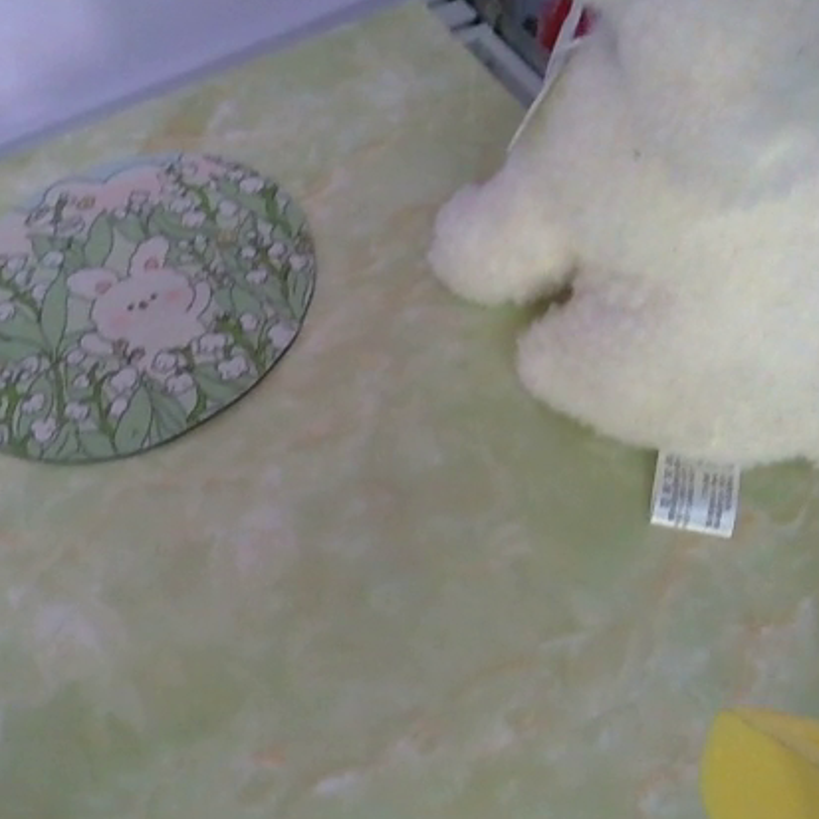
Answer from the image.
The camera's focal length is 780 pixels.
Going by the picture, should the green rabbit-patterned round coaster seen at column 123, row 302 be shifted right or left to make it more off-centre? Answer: left
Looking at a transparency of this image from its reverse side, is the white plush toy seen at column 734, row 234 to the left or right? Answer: left
